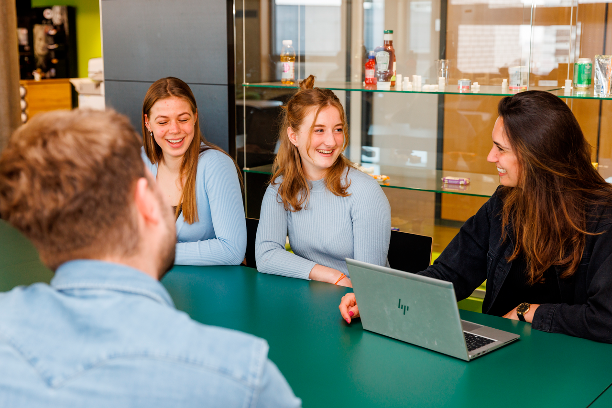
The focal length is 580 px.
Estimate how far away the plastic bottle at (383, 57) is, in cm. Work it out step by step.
Edge pixels: (387, 29), (391, 85)
Real size ≈ 29.6 cm
Size in pixels = √((391 - 387)² + (85 - 29)²) = 56 px
Depth = focal length · real size / size in pixels = 580 · 29.6 / 56 = 306.6 cm
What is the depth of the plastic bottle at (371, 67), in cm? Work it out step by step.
Edge pixels: (370, 51), (371, 84)
Real size ≈ 18.0 cm
Size in pixels = √((371 - 370)² + (84 - 51)²) = 33 px
Depth = focal length · real size / size in pixels = 580 · 18.0 / 33 = 316.4 cm
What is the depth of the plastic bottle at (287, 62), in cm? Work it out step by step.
Edge pixels: (287, 39), (287, 84)
Real size ≈ 26.0 cm
Size in pixels = 84 - 39 = 45 px
Depth = focal length · real size / size in pixels = 580 · 26.0 / 45 = 335.1 cm
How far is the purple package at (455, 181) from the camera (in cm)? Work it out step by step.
Edge pixels: (441, 179), (470, 181)
Real size ≈ 15.1 cm
Size in pixels = √((470 - 441)² + (181 - 179)²) = 29 px
Depth = focal length · real size / size in pixels = 580 · 15.1 / 29 = 302.0 cm
